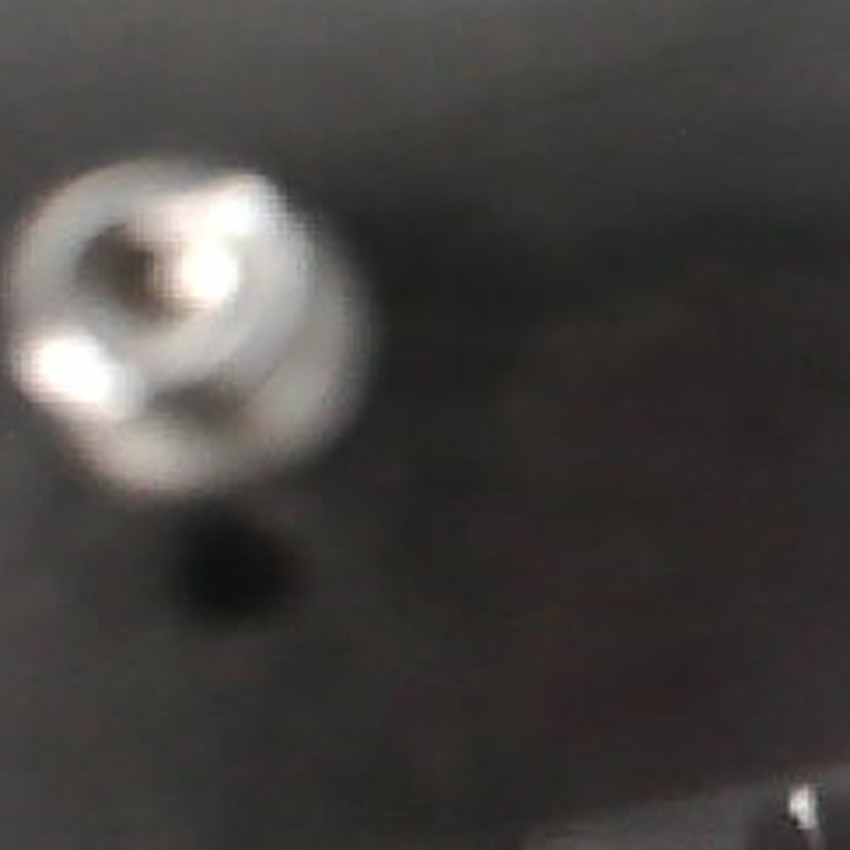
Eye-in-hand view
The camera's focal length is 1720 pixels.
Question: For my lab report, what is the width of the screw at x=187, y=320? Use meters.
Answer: 0.025 meters, roughly.

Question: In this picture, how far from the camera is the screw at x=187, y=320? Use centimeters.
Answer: Maybe 13.6 centimeters.

